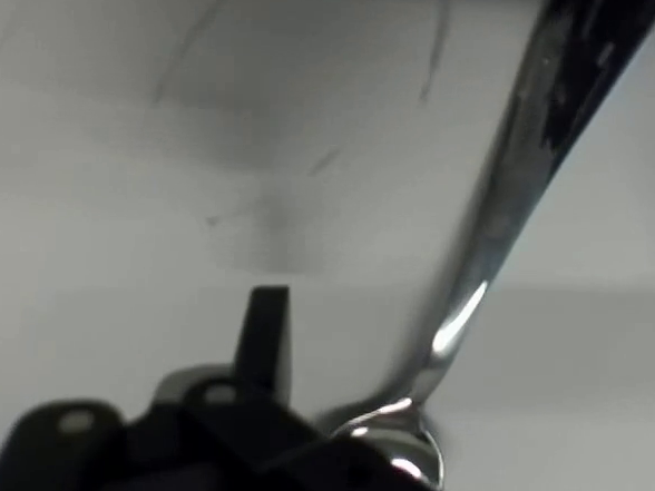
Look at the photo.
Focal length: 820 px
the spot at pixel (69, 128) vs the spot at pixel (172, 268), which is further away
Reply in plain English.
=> The spot at pixel (172, 268).
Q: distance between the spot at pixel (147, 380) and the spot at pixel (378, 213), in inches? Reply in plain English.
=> 2.9 inches
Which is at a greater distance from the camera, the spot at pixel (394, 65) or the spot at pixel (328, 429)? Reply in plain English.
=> I'd go with the spot at pixel (328, 429).
